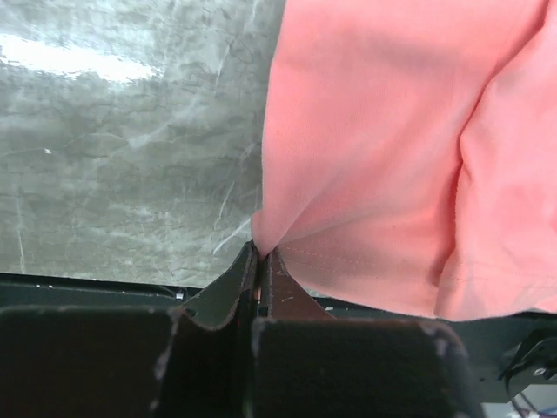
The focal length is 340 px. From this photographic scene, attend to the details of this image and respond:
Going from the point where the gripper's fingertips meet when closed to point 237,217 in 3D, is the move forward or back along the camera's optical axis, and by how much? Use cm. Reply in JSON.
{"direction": "forward", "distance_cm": 4.2}

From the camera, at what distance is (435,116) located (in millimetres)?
172

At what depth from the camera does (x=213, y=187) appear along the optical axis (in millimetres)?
180

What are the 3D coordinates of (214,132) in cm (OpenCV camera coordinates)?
(-3.0, -3.8, 16.3)

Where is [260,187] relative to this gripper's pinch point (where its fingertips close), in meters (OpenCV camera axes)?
(-0.003, -0.030, 0.034)

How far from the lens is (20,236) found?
0.591 feet

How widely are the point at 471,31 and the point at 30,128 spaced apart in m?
0.204

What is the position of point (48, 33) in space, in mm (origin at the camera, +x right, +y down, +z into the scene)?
(-90, -70, 133)

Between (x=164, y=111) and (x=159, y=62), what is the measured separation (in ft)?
0.070

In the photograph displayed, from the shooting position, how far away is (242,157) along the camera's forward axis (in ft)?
0.565

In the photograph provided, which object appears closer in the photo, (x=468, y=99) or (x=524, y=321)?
(x=468, y=99)

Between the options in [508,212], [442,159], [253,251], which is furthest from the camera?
[508,212]

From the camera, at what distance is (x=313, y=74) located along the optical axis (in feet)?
0.504

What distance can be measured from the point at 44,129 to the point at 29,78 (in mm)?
22

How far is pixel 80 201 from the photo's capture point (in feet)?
0.570

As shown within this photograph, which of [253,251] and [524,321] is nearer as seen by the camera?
[253,251]

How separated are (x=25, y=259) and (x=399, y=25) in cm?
22.5

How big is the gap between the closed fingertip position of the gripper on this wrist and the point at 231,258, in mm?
63

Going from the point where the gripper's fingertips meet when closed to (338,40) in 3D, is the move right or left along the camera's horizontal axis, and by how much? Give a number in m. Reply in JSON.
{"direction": "right", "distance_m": 0.033}

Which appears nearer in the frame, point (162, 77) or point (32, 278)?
point (162, 77)

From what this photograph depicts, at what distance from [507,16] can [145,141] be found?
0.576ft

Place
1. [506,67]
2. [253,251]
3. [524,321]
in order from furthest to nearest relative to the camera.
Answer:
1. [524,321]
2. [506,67]
3. [253,251]

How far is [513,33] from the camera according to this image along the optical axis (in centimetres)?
15.7

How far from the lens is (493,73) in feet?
0.549

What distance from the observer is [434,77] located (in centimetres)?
16.2

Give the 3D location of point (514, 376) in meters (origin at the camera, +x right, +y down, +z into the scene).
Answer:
(0.226, 0.157, 0.320)

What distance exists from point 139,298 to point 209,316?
0.161 m
